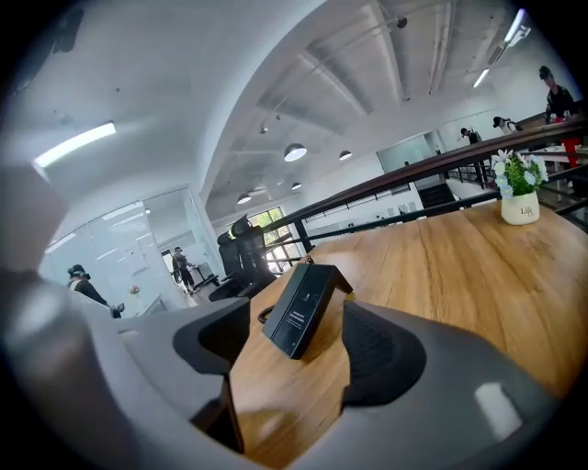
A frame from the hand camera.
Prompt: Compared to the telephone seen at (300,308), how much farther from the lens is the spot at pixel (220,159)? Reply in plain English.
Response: It's 58.4 inches deeper.

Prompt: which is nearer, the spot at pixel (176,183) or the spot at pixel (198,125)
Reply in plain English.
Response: The nearer one is the spot at pixel (198,125).

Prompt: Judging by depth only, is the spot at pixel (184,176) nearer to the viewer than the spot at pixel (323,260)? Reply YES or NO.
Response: NO

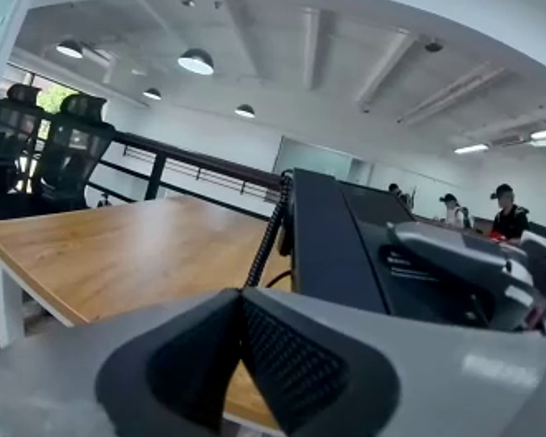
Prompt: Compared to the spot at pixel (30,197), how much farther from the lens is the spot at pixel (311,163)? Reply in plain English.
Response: It's 201.7 inches deeper.

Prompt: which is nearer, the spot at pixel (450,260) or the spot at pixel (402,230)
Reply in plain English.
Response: The nearer one is the spot at pixel (450,260).

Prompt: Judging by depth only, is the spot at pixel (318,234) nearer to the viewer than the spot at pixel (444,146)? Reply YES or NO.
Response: YES

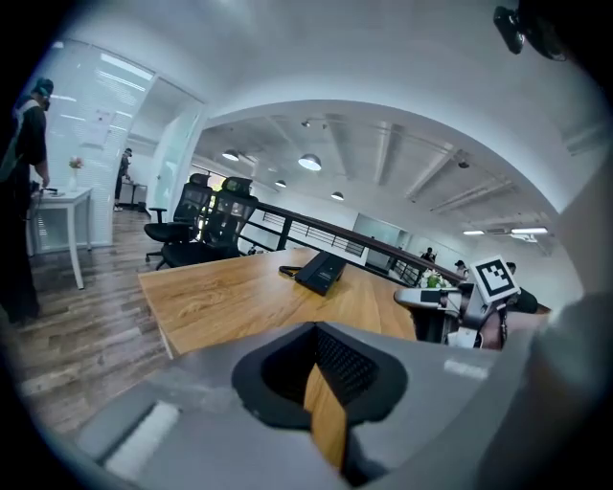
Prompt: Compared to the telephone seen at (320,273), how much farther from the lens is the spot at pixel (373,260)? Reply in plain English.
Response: It's 234.4 inches deeper.

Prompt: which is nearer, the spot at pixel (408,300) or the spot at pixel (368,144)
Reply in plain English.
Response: The nearer one is the spot at pixel (408,300).

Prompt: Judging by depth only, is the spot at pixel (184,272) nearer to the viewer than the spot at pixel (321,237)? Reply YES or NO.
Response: YES

